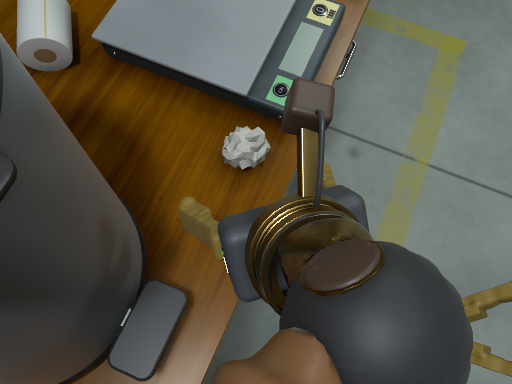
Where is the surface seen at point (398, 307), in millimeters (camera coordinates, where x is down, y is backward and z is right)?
(38, -146, 46)

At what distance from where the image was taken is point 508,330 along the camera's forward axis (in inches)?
52.27

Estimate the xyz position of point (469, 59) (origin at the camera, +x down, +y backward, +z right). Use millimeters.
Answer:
(-501, -1694, 807)

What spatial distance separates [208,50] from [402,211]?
1063mm

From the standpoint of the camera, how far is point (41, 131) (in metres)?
0.25

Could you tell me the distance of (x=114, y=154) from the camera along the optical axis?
1.863ft

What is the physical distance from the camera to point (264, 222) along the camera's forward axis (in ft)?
0.79

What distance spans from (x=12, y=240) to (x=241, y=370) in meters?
0.15

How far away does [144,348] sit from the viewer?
0.44m

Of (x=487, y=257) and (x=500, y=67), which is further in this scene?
(x=500, y=67)

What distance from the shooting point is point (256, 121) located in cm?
59.1

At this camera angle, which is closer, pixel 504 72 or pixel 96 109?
pixel 96 109

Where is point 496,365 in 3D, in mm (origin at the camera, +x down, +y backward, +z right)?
(126, -324, 174)

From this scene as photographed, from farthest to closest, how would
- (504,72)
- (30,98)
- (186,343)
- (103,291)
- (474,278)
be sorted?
(504,72)
(474,278)
(186,343)
(103,291)
(30,98)

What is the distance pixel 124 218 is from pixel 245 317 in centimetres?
95.0

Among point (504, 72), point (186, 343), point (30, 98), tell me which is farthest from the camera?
point (504, 72)

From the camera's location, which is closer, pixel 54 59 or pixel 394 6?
pixel 54 59

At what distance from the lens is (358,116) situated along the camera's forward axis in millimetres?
1588

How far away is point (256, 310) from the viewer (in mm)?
1329

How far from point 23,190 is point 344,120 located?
1441mm

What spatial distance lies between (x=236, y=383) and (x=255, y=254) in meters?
0.11

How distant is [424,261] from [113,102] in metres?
0.52

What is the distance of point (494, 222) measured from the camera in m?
1.45
